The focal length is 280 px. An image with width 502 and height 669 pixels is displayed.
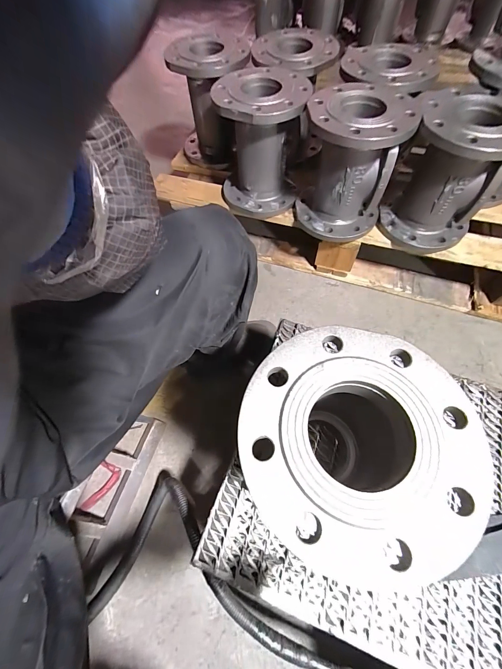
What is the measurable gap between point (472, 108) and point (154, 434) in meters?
0.841

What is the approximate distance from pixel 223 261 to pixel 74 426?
251 mm

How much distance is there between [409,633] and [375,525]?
28.4cm

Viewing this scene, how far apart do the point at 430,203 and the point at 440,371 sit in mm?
468

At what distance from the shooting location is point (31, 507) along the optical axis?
29.0 cm

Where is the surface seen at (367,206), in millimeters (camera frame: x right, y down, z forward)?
(261, -286, 622)

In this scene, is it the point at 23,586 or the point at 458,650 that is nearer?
the point at 23,586

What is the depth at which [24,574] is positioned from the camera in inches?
11.44

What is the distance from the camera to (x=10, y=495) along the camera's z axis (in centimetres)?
26.1

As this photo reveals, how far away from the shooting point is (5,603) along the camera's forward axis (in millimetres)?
266

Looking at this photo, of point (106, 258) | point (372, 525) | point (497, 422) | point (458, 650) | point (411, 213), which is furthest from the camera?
point (411, 213)

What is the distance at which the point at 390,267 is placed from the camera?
78.7cm

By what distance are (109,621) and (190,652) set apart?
158 mm

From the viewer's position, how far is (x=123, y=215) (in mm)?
115

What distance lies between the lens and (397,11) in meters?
0.905

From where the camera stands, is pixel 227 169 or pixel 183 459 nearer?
pixel 183 459

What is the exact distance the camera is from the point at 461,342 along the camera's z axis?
2.285 feet

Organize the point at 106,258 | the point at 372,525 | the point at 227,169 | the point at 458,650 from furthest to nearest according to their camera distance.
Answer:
the point at 227,169, the point at 458,650, the point at 372,525, the point at 106,258

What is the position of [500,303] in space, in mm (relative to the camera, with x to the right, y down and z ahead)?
(602, -74, 670)

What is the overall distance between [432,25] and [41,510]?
5.905 feet

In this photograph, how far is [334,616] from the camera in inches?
13.39

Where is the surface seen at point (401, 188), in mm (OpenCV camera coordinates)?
(371, -361, 684)

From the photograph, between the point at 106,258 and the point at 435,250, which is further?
the point at 435,250
